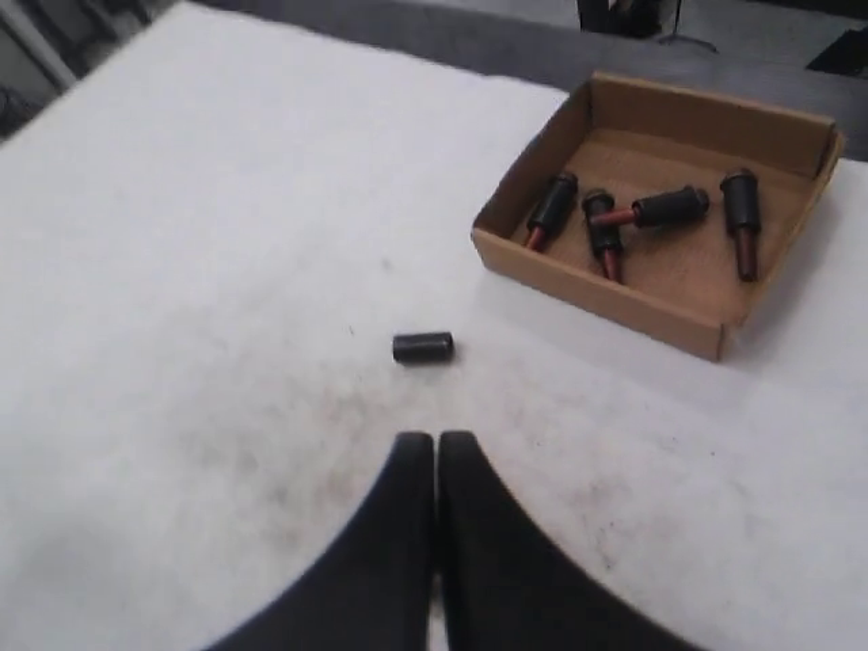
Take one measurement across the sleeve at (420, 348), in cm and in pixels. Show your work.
Actual span ≈ 3.7 cm
Opposite edges: (392, 350), (453, 346)
Span in pixels = √((453 - 392)² + (350 - 346)²) = 61 px
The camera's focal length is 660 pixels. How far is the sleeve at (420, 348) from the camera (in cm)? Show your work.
Depth = focal length · actual span / span in pixels = 660 · 3.7 / 61 = 40.0 cm
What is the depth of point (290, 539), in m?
0.35
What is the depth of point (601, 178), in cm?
44.4
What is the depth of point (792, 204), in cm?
39.4
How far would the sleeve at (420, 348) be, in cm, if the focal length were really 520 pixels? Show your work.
Depth = focal length · actual span / span in pixels = 520 · 3.7 / 61 = 31.5 cm
